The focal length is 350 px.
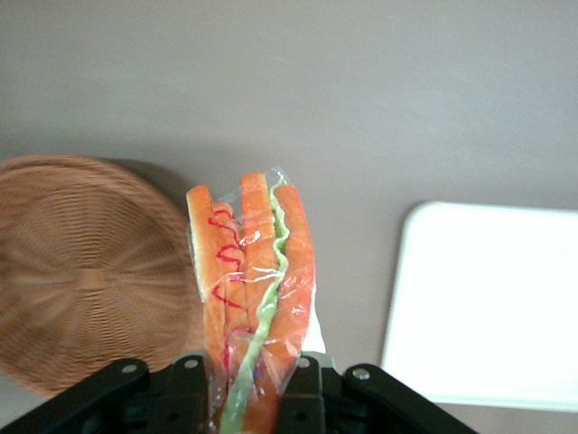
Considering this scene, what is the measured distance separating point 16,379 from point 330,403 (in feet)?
1.50

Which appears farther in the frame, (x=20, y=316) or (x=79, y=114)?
(x=20, y=316)

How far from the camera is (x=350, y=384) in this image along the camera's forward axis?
0.343ft

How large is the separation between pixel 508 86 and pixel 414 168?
128 millimetres

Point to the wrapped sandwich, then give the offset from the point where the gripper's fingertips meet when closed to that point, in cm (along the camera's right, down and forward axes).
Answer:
[254,288], offset (-0.1, -2.8, -3.6)

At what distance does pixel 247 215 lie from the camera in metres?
0.14

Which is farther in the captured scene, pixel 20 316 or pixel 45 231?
pixel 20 316

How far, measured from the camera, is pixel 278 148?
38.7 cm

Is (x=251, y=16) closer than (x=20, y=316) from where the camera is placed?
Yes

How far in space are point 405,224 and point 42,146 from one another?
418mm

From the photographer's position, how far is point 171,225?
348mm

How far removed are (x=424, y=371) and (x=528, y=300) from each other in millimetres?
157

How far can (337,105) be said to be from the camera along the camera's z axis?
1.229ft

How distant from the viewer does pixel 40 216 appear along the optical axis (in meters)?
0.39

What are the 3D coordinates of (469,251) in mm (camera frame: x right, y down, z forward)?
(212, 36, 416)

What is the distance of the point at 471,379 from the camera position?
0.46 meters

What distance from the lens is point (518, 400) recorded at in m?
0.47

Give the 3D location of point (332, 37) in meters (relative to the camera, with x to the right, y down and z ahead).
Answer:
(0.042, -0.189, 0.357)
